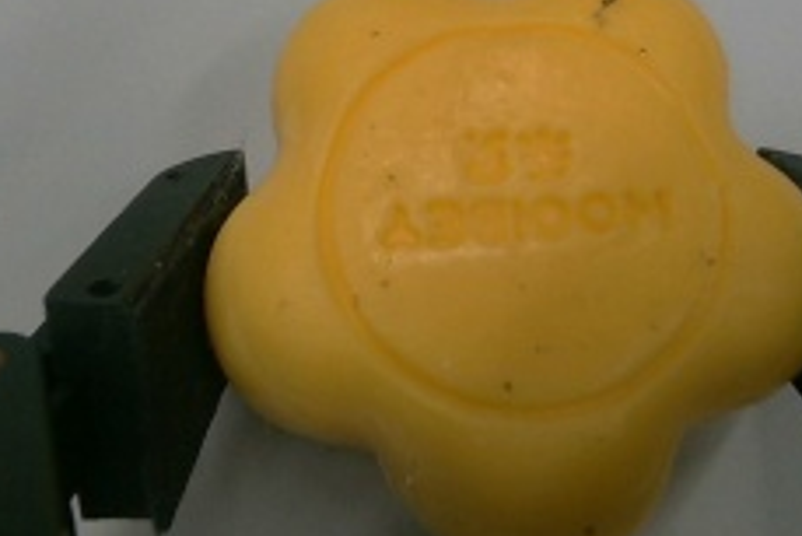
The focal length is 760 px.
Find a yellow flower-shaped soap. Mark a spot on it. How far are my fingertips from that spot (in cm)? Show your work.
Where the fingertips would meet: pixel (481, 208), depth ≈ 11.4 cm
Yellow flower-shaped soap: pixel (523, 271), depth ≈ 6.2 cm
Forward = object depth - fingertip depth = 6.2 - 11.4 = -5.2 cm
Right of the fingertips ≈ -0.1 cm
Down from the fingertips ≈ 0.2 cm
Straight-line distance = sqrt(forward^2 + right^2 + down^2) = sqrt((-5.2)^2 + (-0.1)^2 + 0.2^2) = 5.2 cm
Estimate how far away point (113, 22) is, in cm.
11.8
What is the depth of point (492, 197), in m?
0.06
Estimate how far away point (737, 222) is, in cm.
6.5
